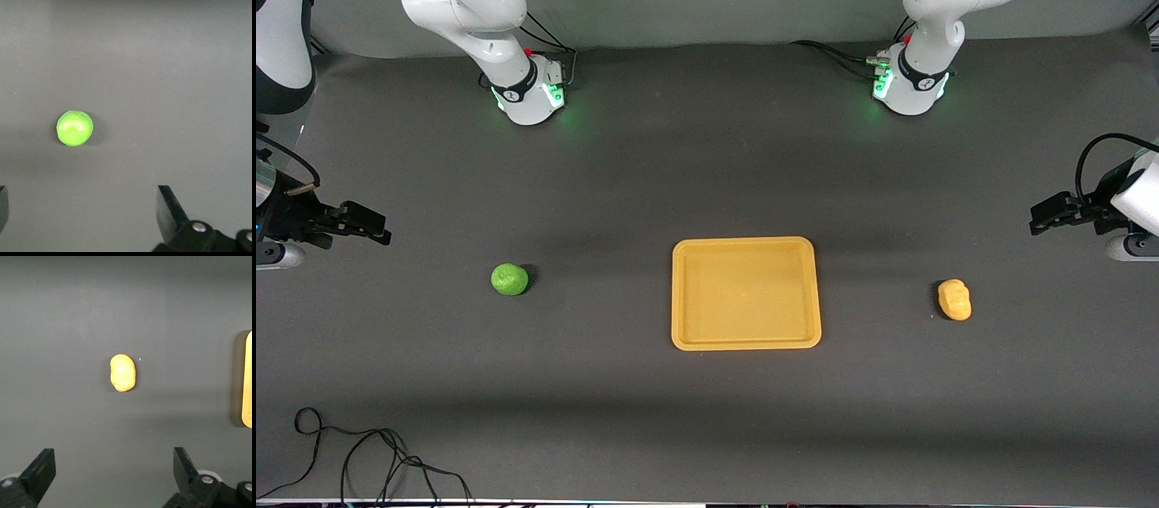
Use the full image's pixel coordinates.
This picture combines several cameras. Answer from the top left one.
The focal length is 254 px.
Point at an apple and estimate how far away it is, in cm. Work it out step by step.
Position in the image: (74, 128)
Edge pixels: (56, 128), (93, 128)
Size in the image = 93 - 56 = 37 px
True size ~ 7.5 cm
Distance = focal length * true size / size in the image = 254 * 7.5 / 37 = 51.5 cm
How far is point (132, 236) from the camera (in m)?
0.611
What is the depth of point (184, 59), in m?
0.546
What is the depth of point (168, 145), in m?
0.575
